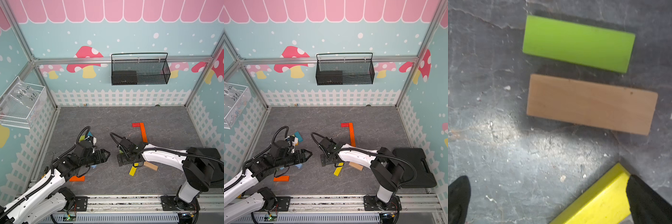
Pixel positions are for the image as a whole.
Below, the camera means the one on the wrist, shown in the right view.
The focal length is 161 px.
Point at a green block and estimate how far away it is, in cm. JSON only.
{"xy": [578, 43], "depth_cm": 11.5}
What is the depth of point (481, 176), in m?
0.156
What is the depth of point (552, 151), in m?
0.144
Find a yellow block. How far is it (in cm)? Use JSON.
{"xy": [589, 208], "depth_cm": 13.3}
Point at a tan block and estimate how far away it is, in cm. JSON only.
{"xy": [591, 104], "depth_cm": 11.9}
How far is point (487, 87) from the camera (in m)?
0.141
